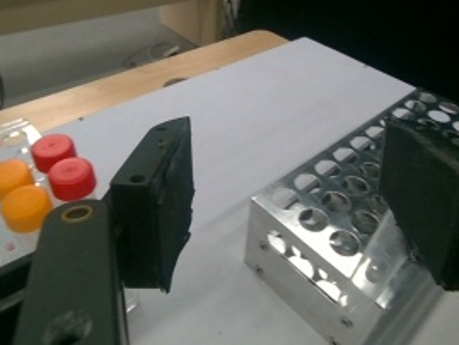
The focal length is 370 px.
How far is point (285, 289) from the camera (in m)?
0.260
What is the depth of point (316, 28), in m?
1.277
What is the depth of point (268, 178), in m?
0.365
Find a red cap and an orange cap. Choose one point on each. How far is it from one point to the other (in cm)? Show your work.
Red cap: pixel (72, 178), depth ≈ 17.5 cm
Orange cap: pixel (26, 205), depth ≈ 16.7 cm
Difference across the image ≈ 2.1 cm
Depth difference = 17.5 - 16.7 = 0.8 cm
Total distance = √(difference across the image² + depth difference²) = √(2.1² + 0.8²) = 2.2 cm
